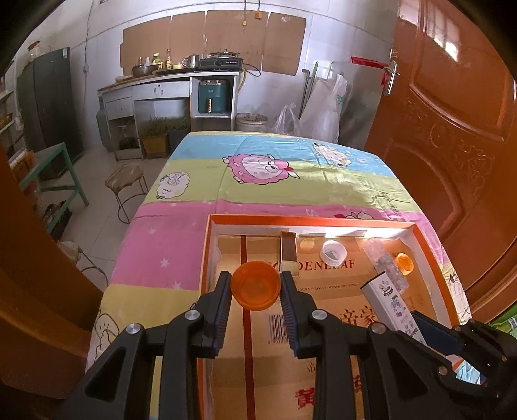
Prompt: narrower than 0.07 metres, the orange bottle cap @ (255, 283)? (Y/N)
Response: Y

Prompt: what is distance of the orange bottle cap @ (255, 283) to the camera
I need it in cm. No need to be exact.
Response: Looks like 12 centimetres.

